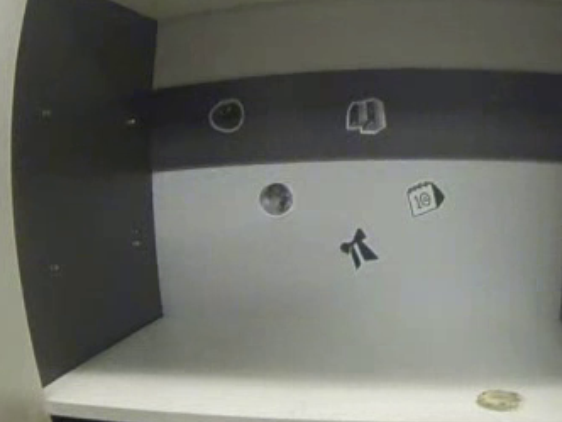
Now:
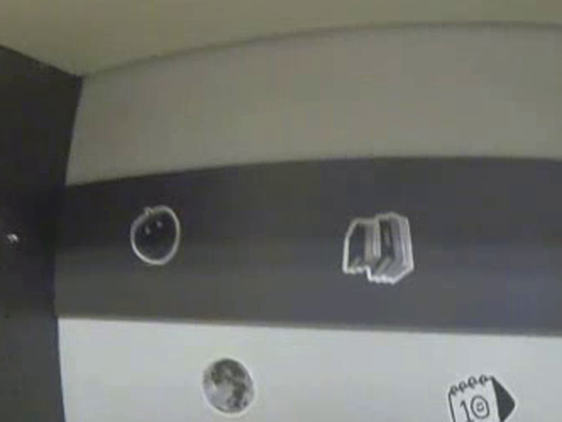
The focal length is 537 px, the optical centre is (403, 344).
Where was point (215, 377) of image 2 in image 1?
[268, 194]
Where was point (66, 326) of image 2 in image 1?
[158, 176]
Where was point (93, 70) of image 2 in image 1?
[167, 17]
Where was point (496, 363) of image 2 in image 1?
[435, 175]
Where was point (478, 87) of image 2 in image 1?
[420, 28]
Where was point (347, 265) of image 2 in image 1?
[348, 125]
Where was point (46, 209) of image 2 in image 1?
[144, 103]
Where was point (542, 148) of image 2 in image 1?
[456, 61]
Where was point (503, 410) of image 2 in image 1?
[438, 200]
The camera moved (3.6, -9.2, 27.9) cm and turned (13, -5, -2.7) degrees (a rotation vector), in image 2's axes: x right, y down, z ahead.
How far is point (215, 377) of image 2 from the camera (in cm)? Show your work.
Same point in image 1: (268, 194)
Lens distortion: too large to triangulate
Depth by eye ≈ 36.2 cm
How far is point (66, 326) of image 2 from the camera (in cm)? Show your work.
Same point in image 1: (158, 176)
Lens distortion: too large to triangulate
Depth by eye ≈ 37.9 cm
